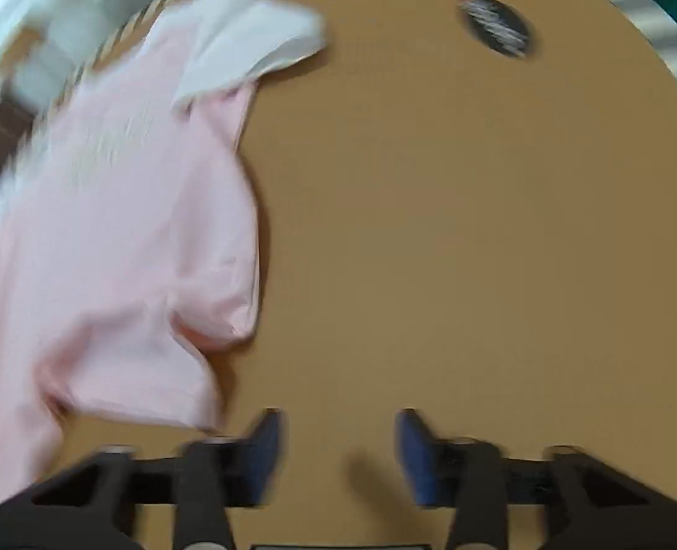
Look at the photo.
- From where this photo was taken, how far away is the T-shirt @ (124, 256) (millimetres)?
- Estimated at 345mm.
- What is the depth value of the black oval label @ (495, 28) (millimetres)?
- Roughly 282mm.
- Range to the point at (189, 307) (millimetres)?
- The camera is 283mm from the point at (189, 307).
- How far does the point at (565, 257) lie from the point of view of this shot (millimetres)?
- Around 205mm.
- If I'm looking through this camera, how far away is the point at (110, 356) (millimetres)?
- Maybe 308mm.
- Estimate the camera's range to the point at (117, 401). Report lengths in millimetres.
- It's roughly 289mm from the lens.
